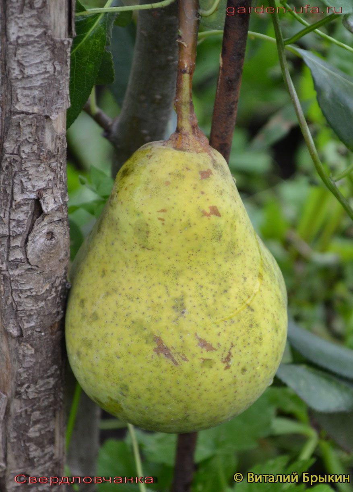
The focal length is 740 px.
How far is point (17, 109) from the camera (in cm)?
22.9
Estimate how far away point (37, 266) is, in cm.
24.7
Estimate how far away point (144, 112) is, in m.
0.301
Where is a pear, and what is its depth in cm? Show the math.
Pixel: (174, 297)
Edges: (174, 134), (176, 430)
Span in pixels = sqrt((176 - 174)**2 + (430 - 134)**2) = 296 px
Physical span ~ 9.5 cm
Distance from the camera = focal length * physical span / span in pixels = 740 * 9.5 / 296 = 23.8 cm
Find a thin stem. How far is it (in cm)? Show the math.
Pixel: (249, 35)
Edges: (198, 33), (294, 46)
Span in pixels = sqrt((294 - 198)**2 + (46 - 33)**2) = 97 px
Physical span ~ 3.6 cm
Distance from the camera = focal length * physical span / span in pixels = 740 * 3.6 / 97 = 27.5 cm
